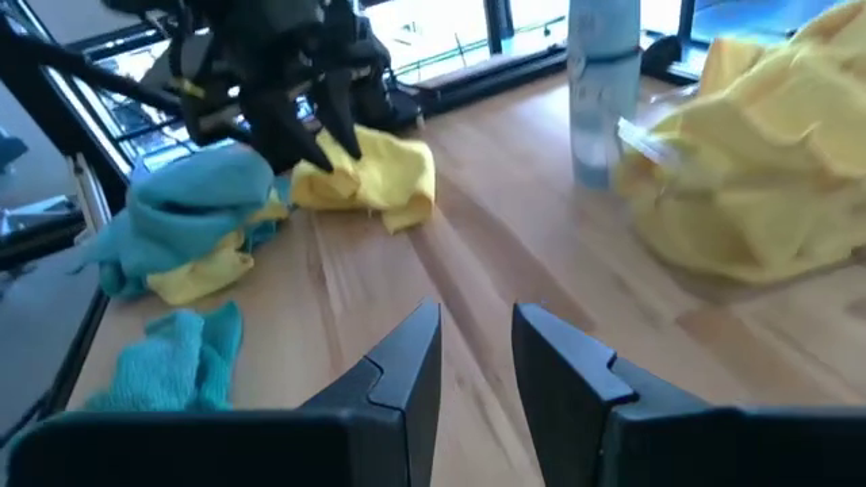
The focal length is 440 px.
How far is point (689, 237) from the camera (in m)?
0.315
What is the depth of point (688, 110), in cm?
31.1
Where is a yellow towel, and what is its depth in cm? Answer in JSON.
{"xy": [386, 183], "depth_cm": 50.4}
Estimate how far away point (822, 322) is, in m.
0.274
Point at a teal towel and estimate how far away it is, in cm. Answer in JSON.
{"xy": [196, 200], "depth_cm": 41.1}
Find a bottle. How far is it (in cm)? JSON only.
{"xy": [602, 19], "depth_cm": 33.5}
